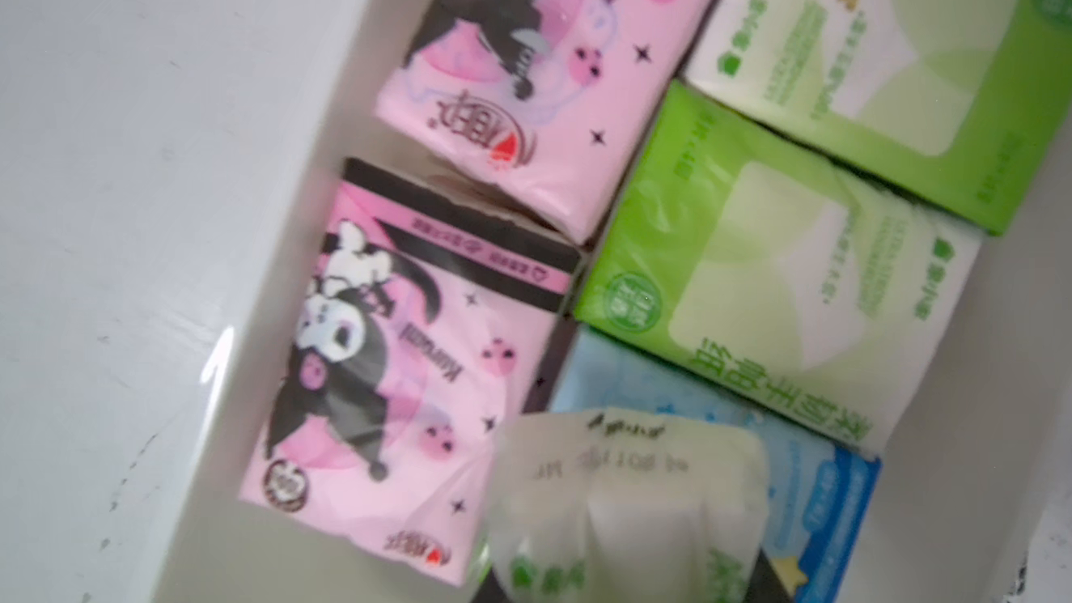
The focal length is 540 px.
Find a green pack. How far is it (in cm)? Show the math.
Pixel: (629, 504)
Endpoints: (493, 572), (752, 572)
Span in the image = 752 - 493 = 259 px
True span: about 3.4 cm
Depth = focal length * true span / span in the image = 540 * 3.4 / 259 = 7.1 cm
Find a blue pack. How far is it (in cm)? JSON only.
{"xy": [823, 504], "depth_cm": 11.6}
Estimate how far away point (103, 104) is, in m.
0.17
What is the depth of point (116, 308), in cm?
16.9
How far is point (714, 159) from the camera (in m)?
0.11
